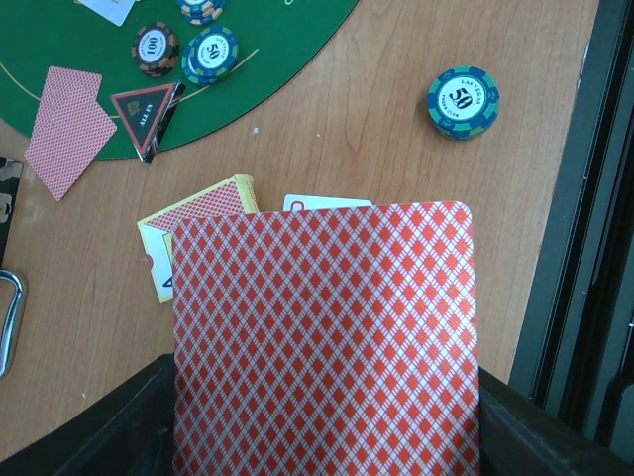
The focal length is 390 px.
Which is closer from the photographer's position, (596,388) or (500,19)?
(596,388)

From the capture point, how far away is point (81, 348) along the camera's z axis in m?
0.33

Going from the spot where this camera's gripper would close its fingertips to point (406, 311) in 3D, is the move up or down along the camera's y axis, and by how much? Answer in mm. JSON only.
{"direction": "up", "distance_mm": 20}

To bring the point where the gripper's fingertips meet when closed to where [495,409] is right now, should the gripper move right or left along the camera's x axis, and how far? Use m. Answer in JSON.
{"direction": "right", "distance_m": 0.032}

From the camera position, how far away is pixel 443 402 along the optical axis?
74mm

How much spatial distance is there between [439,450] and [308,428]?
0.99 inches

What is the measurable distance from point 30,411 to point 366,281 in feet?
1.30

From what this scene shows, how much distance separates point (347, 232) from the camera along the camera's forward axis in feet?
0.26

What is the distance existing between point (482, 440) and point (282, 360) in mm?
42

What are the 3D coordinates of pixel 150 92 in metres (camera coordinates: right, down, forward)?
(-0.129, -0.116, 0.304)

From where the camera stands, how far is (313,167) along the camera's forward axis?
10.81 inches

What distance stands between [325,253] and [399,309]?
18mm

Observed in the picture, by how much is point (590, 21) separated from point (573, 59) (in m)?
0.02

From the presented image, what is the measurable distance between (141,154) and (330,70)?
0.16 meters

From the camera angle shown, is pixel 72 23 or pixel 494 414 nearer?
pixel 494 414

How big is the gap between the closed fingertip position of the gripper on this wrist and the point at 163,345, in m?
0.24

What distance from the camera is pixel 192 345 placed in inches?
3.27

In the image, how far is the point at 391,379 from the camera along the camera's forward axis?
0.07 m

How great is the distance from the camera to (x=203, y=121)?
11.85 inches

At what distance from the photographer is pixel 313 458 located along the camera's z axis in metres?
0.07

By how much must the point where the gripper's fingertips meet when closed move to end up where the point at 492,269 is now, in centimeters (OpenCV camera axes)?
(11.0, -1.6, 14.3)

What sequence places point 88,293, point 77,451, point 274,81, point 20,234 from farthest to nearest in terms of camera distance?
point 20,234
point 88,293
point 274,81
point 77,451

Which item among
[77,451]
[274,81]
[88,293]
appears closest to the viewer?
[77,451]

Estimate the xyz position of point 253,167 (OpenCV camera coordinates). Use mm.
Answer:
(-45, -54, 288)

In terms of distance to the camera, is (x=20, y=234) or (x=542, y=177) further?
(x=20, y=234)

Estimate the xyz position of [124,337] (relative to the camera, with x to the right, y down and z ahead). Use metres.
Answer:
(-0.154, 0.080, 0.314)

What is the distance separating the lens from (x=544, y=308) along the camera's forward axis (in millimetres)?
242
